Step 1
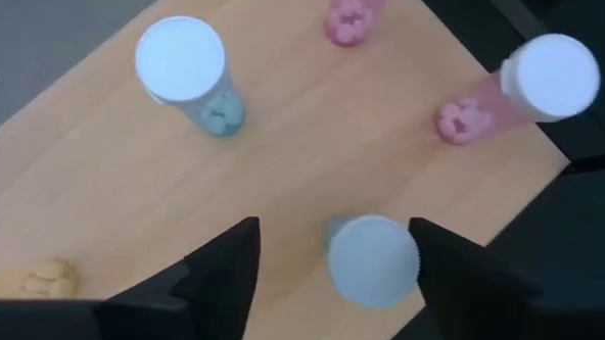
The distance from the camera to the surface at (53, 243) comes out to 144 millimeters.
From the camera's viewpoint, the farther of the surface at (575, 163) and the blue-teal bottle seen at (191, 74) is the surface at (575, 163).
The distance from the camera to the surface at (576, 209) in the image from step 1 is 163 millimeters.
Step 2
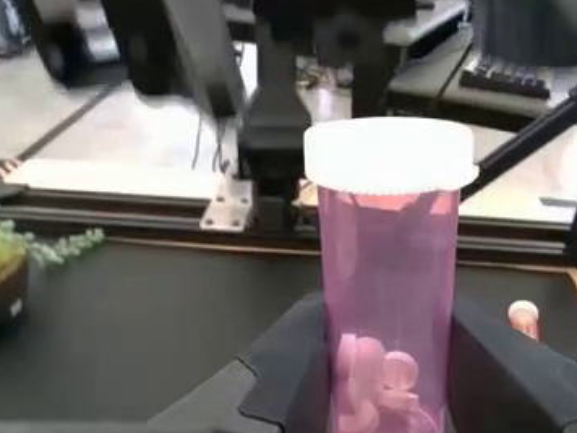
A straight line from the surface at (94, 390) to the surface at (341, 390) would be 394 millimeters long.
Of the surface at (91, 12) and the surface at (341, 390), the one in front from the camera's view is the surface at (341, 390).
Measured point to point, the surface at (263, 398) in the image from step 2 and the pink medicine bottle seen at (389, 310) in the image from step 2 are 31 millimeters apart.
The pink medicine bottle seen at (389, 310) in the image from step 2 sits 88 millimeters from the camera.
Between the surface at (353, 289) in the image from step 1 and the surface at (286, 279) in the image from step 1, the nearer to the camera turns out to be the surface at (353, 289) in the image from step 1.
